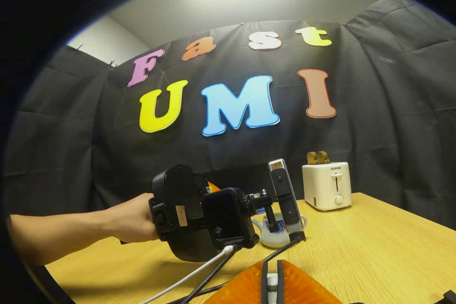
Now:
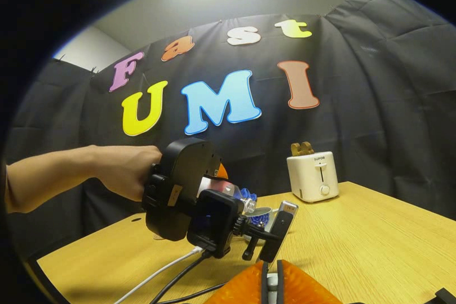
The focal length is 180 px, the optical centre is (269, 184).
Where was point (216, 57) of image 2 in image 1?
[237, 60]
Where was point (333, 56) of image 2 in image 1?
[352, 66]
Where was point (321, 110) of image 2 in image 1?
[337, 120]
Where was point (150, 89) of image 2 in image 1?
[169, 88]
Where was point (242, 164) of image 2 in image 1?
[258, 169]
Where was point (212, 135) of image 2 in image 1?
[229, 137]
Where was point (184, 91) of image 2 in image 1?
[203, 92]
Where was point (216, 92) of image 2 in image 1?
[236, 95]
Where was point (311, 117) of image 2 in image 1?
[328, 126]
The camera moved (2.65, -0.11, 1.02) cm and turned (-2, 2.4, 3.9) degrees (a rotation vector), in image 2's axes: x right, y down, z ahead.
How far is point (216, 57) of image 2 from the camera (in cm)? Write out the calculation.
In image 1: (237, 60)
Lens distortion: too large to triangulate
Estimated depth: about 67.8 cm
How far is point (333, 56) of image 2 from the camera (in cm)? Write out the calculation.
In image 1: (352, 66)
Lens distortion: too large to triangulate
Estimated depth: about 66.8 cm
